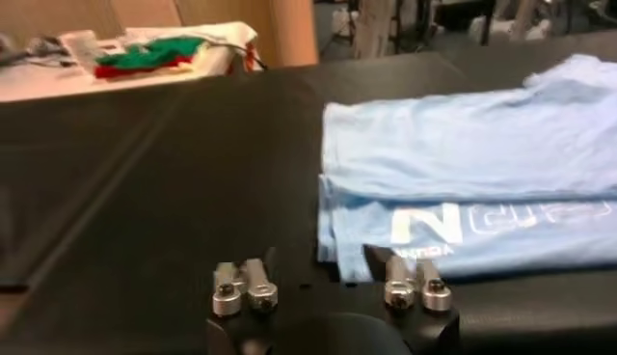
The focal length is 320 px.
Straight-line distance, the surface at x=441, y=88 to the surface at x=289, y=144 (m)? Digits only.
0.271
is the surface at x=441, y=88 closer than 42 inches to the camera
yes
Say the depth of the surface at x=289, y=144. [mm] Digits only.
433
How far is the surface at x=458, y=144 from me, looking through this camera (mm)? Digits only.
375
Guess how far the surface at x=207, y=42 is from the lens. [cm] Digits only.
89.1
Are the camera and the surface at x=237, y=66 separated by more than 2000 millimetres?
no
